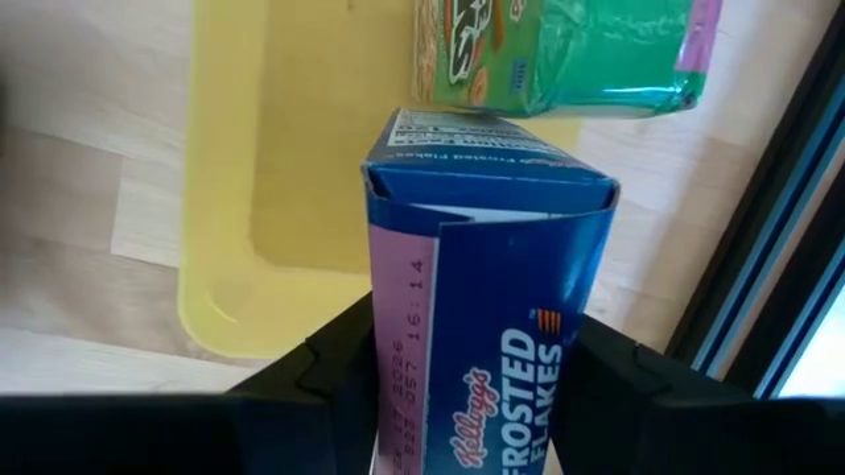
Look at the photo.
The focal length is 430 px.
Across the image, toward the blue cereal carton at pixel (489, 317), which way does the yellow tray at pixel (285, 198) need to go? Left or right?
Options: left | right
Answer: right
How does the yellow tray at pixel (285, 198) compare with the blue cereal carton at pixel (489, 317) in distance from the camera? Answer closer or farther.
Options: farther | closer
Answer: farther
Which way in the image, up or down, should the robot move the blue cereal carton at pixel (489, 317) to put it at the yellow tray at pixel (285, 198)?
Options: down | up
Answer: up
